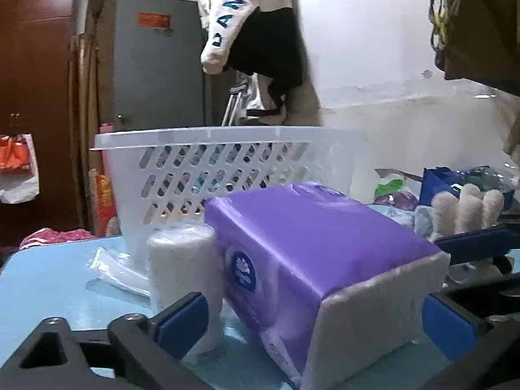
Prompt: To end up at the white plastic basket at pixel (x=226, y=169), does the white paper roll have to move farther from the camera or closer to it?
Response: Farther.

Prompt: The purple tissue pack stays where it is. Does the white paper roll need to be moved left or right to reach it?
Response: Right.

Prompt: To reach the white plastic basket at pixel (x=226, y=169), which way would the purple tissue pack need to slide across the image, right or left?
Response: Left.

